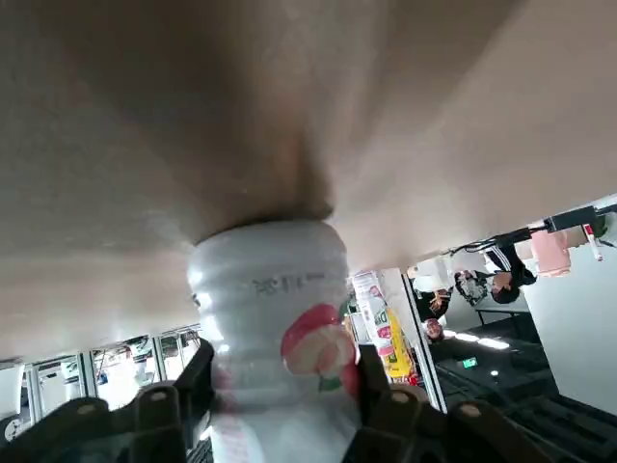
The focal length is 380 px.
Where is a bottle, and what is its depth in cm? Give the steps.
Position in the image: (275, 318)
Opposite edges: (215, 351), (349, 337)
Apparent size = √((349 - 215)² + (351 - 337)²) = 135 px
True size ≈ 4.4 cm
Distance from the camera = focal length × true size / apparent size = 380 × 4.4 / 135 = 12.4 cm
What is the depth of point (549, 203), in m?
0.343
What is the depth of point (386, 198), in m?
0.144
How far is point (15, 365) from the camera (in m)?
0.689
